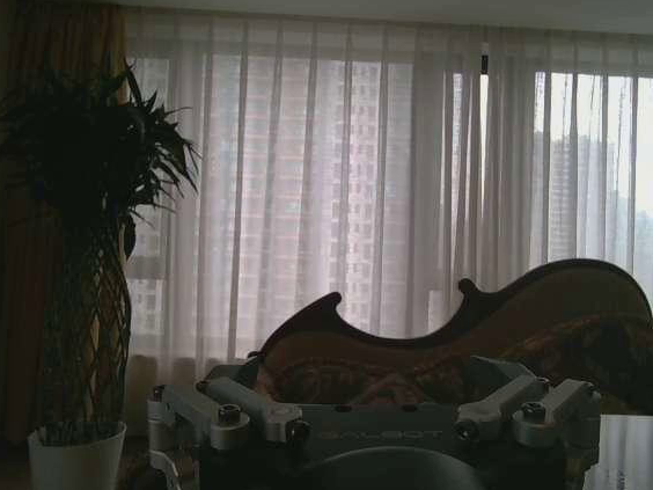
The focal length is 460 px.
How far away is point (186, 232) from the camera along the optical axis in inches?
96.97

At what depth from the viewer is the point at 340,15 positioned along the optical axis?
2.350m

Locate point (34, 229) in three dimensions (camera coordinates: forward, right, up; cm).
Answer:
(229.7, -145.1, 7.4)

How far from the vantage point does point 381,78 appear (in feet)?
8.168

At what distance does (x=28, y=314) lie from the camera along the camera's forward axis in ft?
7.445

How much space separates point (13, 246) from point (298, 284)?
1413mm

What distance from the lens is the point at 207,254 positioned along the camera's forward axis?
2443 mm

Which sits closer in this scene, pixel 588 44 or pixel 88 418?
pixel 88 418

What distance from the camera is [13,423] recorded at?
2.229 metres

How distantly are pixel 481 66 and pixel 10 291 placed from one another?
8.863 ft

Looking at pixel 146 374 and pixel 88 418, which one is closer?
pixel 88 418

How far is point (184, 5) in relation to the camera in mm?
2332

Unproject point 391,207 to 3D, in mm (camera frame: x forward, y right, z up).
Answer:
(2456, 351, 199)

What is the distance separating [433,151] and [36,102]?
5.917 feet

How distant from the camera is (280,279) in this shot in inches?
95.69

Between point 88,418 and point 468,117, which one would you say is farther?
point 468,117

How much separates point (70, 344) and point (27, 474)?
0.859 m

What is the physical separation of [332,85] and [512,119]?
100.9 centimetres

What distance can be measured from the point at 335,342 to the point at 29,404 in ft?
5.290

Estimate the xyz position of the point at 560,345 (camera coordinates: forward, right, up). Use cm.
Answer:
(159.6, 84.4, -36.3)

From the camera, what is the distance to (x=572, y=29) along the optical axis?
92.37 inches
